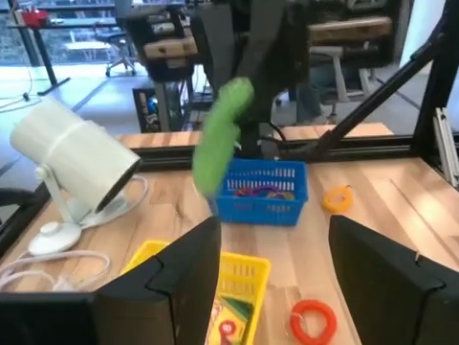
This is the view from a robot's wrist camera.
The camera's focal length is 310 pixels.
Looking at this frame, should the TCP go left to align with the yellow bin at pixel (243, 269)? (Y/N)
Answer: Y
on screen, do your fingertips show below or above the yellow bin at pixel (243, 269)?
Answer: above
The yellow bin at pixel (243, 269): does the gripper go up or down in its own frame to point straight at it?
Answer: down
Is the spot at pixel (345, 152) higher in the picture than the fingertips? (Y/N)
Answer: Y
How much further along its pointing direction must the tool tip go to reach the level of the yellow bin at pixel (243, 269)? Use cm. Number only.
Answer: 19.2
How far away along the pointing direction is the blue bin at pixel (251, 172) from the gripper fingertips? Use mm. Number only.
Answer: 417
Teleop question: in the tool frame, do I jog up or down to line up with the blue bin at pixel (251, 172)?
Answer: down
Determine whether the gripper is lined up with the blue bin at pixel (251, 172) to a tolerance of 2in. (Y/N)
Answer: N
